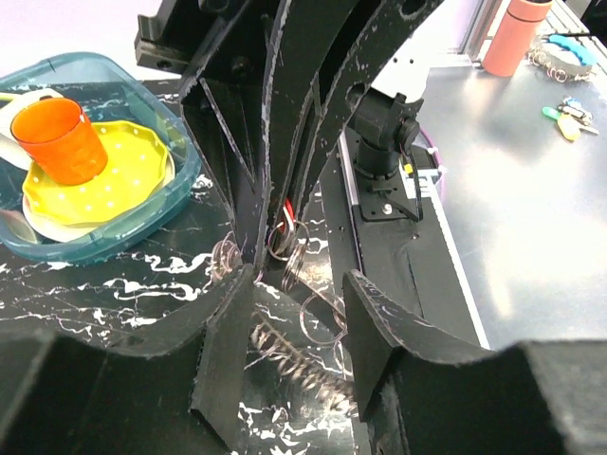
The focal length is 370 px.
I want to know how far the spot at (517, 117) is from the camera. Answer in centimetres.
About 64 centimetres.

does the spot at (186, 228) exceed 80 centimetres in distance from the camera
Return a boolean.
False

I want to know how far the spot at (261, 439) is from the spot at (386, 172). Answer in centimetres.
About 38 centimetres.

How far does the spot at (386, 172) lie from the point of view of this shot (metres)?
About 0.54 metres.

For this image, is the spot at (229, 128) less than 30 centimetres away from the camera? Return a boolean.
True

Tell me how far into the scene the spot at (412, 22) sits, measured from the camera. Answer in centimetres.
About 12 centimetres.

